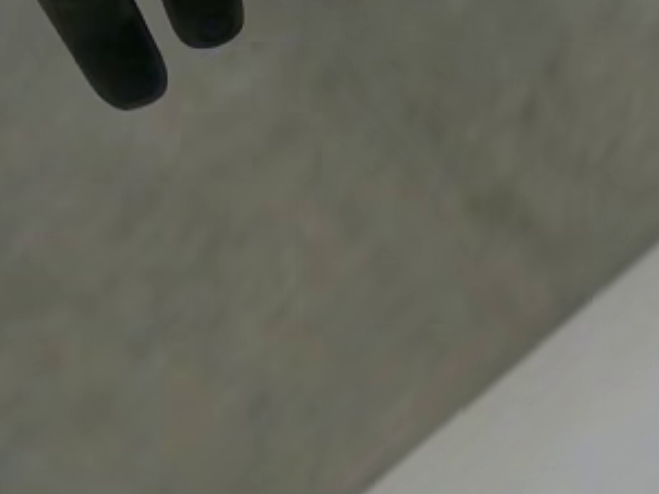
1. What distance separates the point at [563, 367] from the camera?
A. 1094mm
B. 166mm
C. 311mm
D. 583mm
D
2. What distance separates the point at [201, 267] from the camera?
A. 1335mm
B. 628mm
B
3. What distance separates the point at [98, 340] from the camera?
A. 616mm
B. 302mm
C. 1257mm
A
